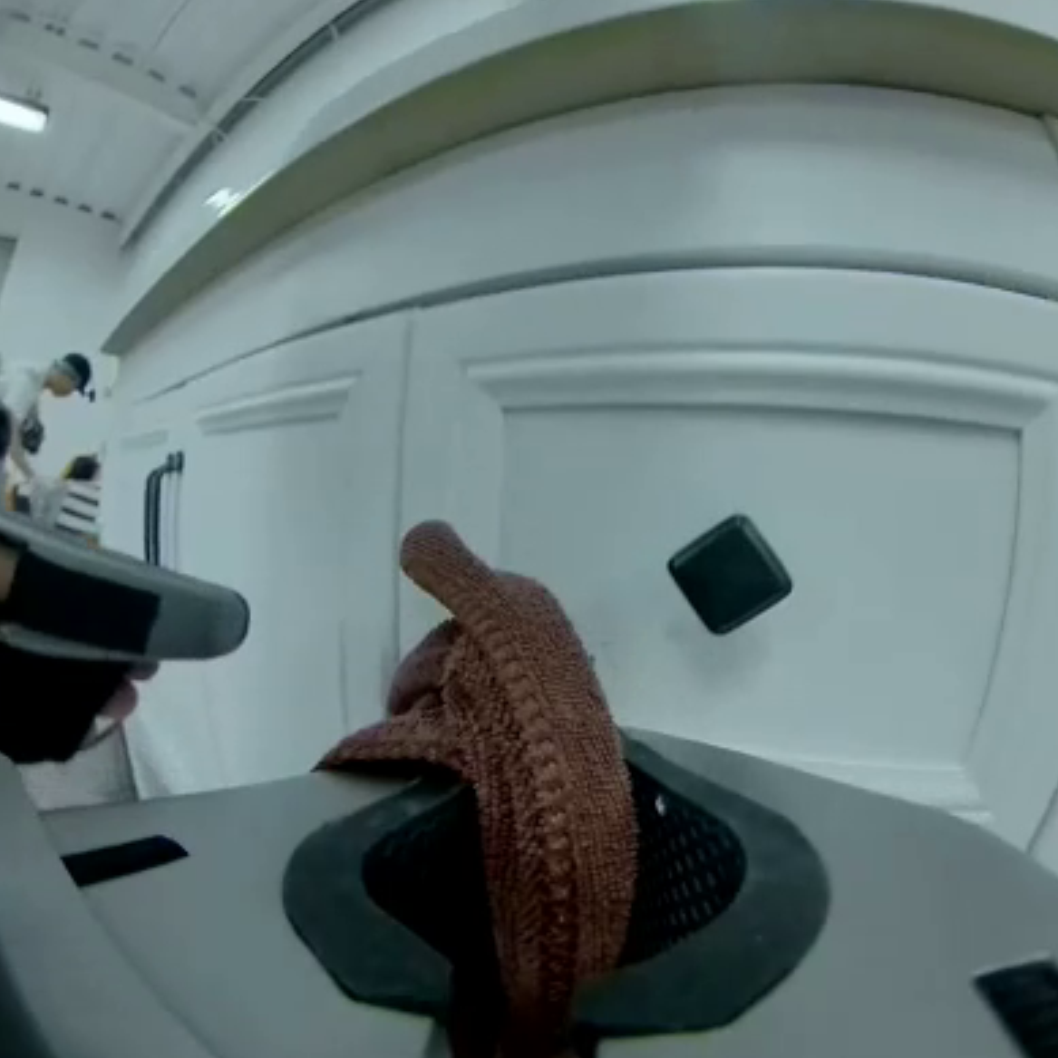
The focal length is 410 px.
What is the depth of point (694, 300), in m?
0.123
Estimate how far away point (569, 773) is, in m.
0.064
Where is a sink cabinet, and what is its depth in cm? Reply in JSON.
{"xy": [817, 450], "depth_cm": 11.7}
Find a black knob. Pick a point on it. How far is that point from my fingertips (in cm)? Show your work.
Where the fingertips would meet: pixel (528, 717), depth ≈ 10.7 cm
Black knob: pixel (732, 575), depth ≈ 11.4 cm
Forward = object depth - fingertip depth = 11.4 - 10.7 = 0.7 cm
Right of the fingertips ≈ 6.0 cm
Down from the fingertips ≈ -3.8 cm
Straight-line distance = √(forward² + right² + down²) = √(0.7² + 6.0² + (-3.8)²) = 7.1 cm
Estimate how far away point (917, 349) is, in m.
0.096
